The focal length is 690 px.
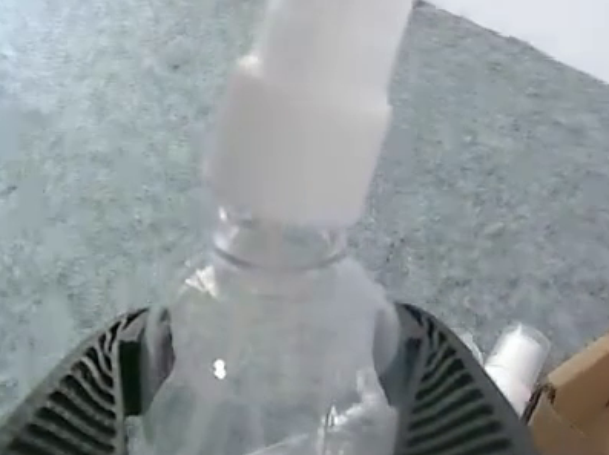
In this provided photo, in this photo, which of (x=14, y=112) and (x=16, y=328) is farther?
(x=14, y=112)

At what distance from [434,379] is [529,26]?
0.517 meters

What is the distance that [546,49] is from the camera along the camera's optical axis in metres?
0.558

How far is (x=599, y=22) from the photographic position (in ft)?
1.694

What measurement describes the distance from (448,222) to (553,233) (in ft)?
0.208

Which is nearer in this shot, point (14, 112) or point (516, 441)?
point (516, 441)

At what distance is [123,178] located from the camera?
1.197 ft

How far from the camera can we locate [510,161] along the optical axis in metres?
0.453

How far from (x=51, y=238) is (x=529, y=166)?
29.9 cm

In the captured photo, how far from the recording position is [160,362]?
11.5 centimetres

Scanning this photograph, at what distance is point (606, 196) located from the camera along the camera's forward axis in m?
0.441

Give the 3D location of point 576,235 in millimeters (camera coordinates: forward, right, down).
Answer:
(409, 160, 4)

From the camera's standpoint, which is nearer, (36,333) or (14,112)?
(36,333)

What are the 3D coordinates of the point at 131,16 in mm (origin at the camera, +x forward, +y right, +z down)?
(502, -128, -156)

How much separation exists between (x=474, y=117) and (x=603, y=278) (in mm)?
152

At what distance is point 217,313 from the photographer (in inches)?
4.46

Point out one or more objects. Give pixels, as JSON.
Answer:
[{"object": "clear bottle", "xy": [275, 394]}]

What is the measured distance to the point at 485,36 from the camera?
1.846 feet
